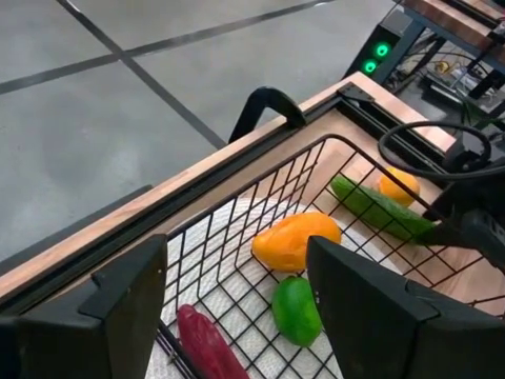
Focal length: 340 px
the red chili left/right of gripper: left
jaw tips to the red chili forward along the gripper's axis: 13.0 centimeters
